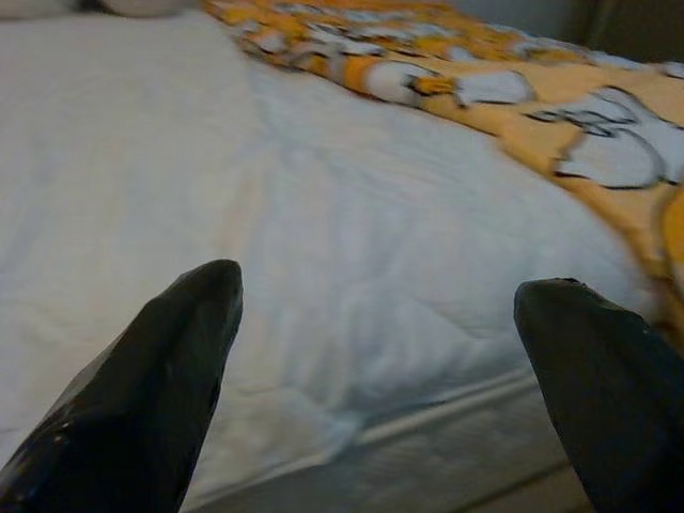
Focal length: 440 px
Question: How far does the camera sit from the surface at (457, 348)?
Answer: Approx. 33.6 centimetres

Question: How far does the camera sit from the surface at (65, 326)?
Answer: Approx. 26.7 centimetres

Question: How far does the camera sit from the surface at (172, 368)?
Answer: Approx. 6.5 centimetres

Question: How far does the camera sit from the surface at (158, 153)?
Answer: Approx. 44.2 centimetres

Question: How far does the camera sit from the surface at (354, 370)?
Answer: Approx. 29.9 centimetres

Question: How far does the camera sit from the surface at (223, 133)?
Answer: Approx. 49.4 centimetres

